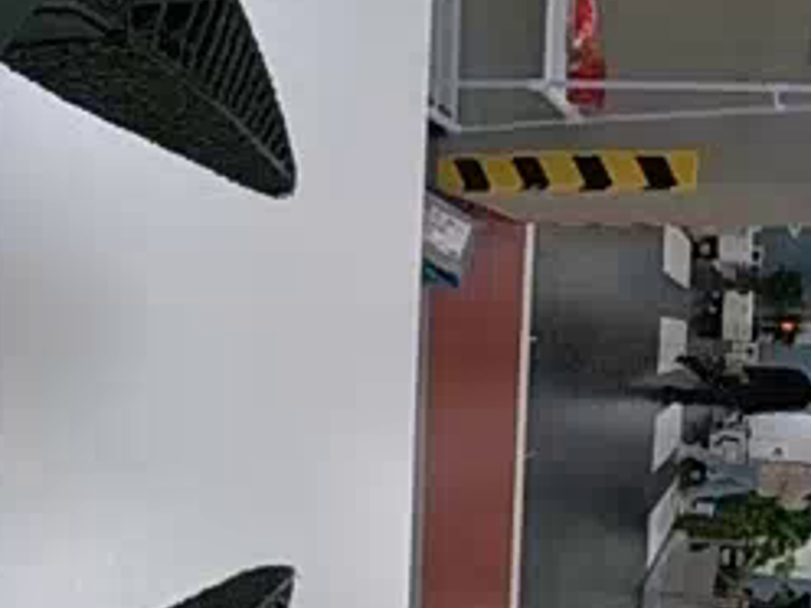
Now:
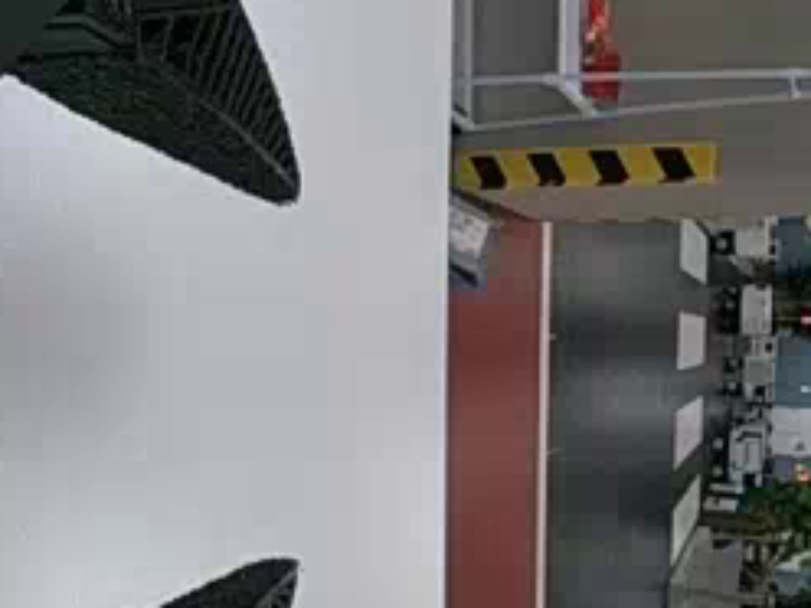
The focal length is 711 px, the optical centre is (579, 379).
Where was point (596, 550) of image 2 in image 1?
[572, 552]
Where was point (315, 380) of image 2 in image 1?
[282, 397]
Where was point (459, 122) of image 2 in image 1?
[442, 123]
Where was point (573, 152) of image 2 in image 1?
[558, 157]
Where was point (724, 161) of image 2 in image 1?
[707, 171]
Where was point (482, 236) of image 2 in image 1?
[464, 238]
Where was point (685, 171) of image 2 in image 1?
[668, 179]
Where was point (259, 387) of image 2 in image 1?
[225, 405]
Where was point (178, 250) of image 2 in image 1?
[145, 271]
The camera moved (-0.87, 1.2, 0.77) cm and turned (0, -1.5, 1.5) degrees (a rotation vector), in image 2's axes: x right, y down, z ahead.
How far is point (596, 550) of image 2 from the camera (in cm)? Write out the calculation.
Match in image 1: (572, 552)
Lens distortion: small
Corrected for the turn = (572, 552) rotated by (0, 1.5, -1.5) degrees = (595, 552)
Disparity in y = 552 - 550 = 2 px, too small to triangulate
Estimated depth ~ 423.1 cm
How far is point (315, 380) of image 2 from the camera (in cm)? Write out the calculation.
Match in image 1: (282, 397)
Lens distortion: small
Corrected for the turn = (282, 397) rotated by (0, 1.5, -1.5) degrees = (304, 404)
Disparity in y = 404 - 380 = 24 px
Pixels from centre = 404 - 379 = 25 px
Depth = (focal length * move down - pixels from centre * move ahead) / disparity = (711 * 1.2 - 25 * 0.77) / 24 = (853.2 - 19.25) / 24 = 833.95 / 24 = 34.7 cm
